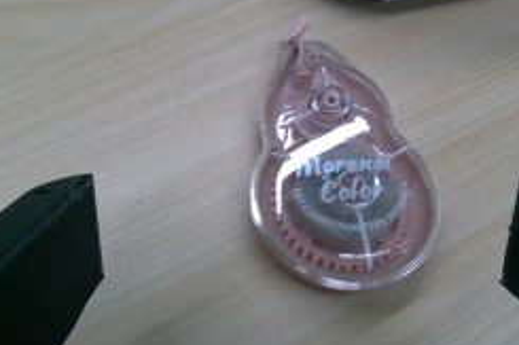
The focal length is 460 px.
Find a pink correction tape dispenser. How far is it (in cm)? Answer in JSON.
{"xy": [346, 206], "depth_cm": 12.2}
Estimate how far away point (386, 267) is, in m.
0.12
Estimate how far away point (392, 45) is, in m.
0.17
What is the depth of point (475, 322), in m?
0.12
